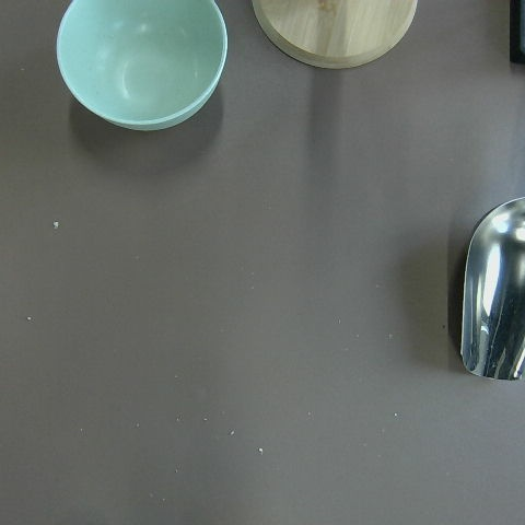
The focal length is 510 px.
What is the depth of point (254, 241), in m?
0.434
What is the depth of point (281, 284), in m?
0.429
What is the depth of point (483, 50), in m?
0.458
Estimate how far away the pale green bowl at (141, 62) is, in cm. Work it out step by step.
Physical size ≈ 12.9 cm
Edges: (59, 65), (223, 65)
Size in pixels = 223 − 59 = 164 px
Depth = focal length × physical size / size in pixels = 510 × 12.9 / 164 = 40.1 cm
